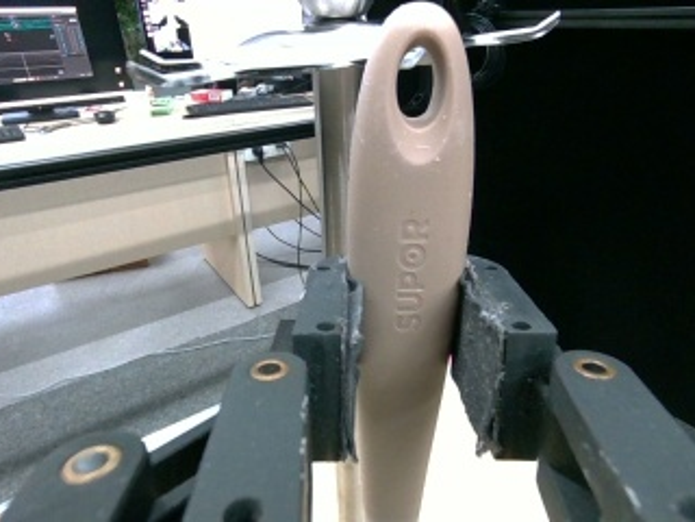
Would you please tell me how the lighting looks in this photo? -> Bright and overexposed in places, with dark areas on the right.
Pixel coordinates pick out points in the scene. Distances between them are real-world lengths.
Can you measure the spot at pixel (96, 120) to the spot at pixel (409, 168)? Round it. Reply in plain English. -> They're about 70 inches apart.
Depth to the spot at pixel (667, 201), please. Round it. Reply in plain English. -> 36 inches.
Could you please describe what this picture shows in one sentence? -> A dark robotic gripper holds a beige handle marked SUPOR upright, with a metal stand and a cluttered desk in the background.
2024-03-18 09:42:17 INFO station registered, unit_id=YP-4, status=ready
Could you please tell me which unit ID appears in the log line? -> The unit ID is YP-4.
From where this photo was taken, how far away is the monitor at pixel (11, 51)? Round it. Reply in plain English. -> The depth is 61 inches.
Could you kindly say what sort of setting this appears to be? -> It appears to be an indoor office or lab workspace with a desk and computer equipment.
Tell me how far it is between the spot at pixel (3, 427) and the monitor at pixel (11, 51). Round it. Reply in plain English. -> The distance is about 47 inches.
